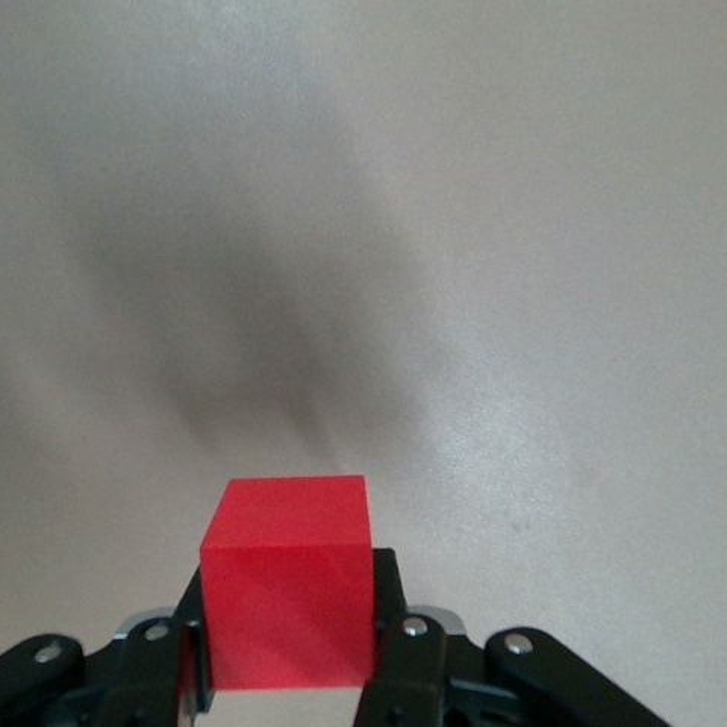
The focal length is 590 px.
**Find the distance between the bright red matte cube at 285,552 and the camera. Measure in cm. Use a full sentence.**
The bright red matte cube at 285,552 sits 11.8 centimetres from the camera.

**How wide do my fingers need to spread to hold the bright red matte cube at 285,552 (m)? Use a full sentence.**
To fit around the bright red matte cube at 285,552, the fingers should spread 0.035 metres.

